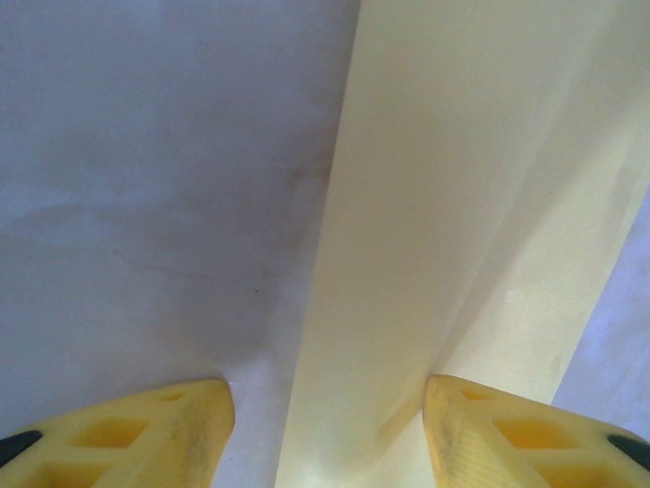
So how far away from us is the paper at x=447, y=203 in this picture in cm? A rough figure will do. 9
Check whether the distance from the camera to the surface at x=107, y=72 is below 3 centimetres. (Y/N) N.
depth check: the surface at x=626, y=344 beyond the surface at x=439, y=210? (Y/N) Y.
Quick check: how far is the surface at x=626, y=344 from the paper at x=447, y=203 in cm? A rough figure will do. 9
